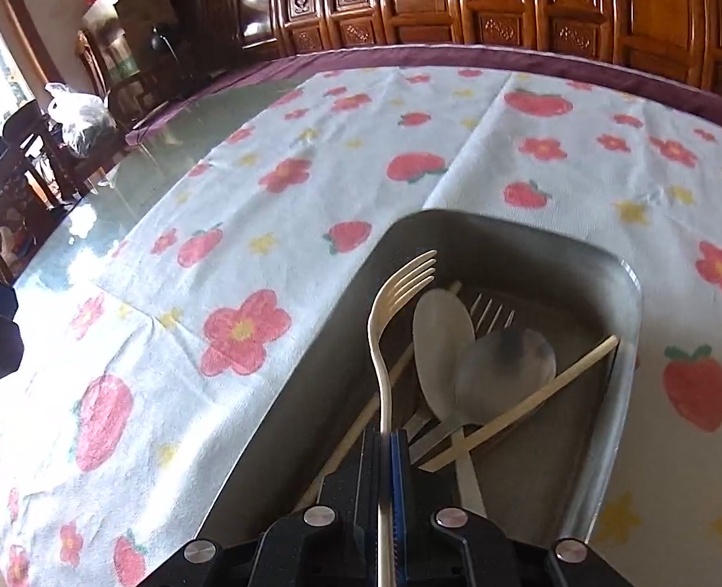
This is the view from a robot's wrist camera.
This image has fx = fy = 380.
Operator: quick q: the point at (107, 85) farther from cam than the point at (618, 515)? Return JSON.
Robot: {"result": true}
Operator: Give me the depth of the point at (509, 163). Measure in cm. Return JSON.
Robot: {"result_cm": 29.3}
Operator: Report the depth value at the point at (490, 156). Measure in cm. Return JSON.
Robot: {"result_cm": 30.4}
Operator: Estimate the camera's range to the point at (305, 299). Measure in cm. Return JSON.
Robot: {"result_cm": 24.6}
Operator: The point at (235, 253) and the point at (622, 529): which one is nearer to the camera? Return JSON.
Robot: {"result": "point at (622, 529)"}
